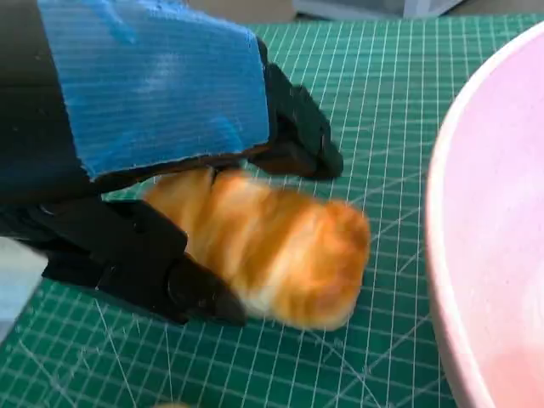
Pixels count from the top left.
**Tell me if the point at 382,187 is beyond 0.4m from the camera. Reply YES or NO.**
NO

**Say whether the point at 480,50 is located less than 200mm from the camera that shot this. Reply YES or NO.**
NO

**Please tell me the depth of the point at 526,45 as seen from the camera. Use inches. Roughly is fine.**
4in or so.

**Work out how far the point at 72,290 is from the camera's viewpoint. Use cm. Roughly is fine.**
Close to 19cm.

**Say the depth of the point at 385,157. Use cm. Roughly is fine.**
Approximately 20cm.

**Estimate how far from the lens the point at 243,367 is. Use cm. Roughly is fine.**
Maybe 15cm.

